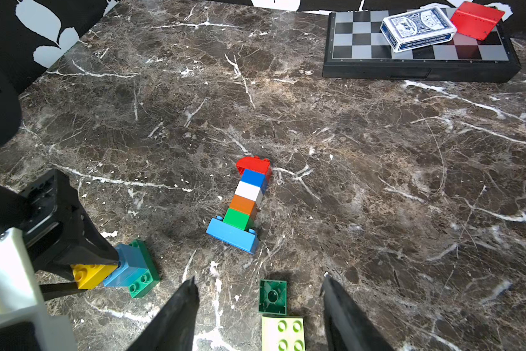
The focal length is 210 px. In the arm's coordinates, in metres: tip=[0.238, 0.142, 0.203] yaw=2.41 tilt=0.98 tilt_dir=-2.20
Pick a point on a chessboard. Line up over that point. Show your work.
Chessboard: at (360, 56)
Going straight down, the gripper lands at: (281, 292)
Error right in the image ≈ 0.157 m
Error up in the image ≈ 0.339 m
Image right, in the arm's axes = (cos(yaw), sin(yaw)) = (cos(2.41), sin(2.41)) = (-0.744, 0.668)
Image up, in the arm's axes = (-sin(yaw), cos(yaw)) = (-0.668, -0.744)
Move = error right × image right + error up × image up = 0.157 × (-0.744, 0.668) + 0.339 × (-0.668, -0.744) = (-0.343, -0.147) m
Goal = tip + move = (0.238, 0.142) + (-0.343, -0.147) = (-0.105, -0.005) m
Distance to move = √((-0.343)² + (-0.147)²) = 0.373 m
Lined up before moving (within 0.02 m)? 0.373 ≥ 0.02, so no
